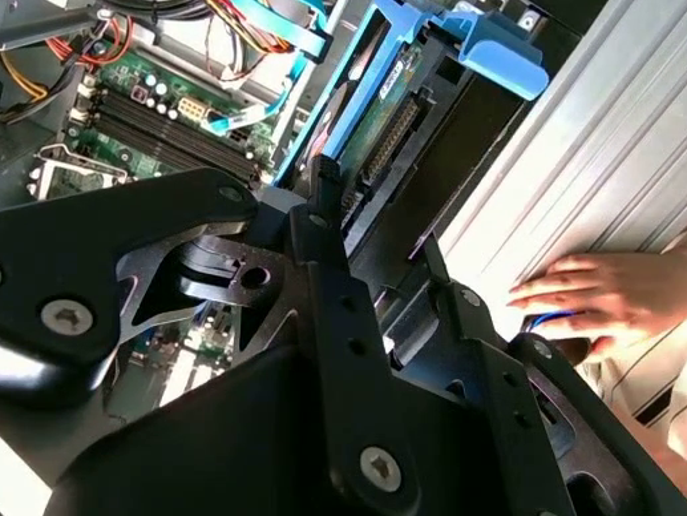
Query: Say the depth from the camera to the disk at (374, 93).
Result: About 16.0 centimetres
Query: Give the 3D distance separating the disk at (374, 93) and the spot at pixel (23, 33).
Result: About 22.6 centimetres
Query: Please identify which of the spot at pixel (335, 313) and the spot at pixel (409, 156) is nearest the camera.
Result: The spot at pixel (335, 313)
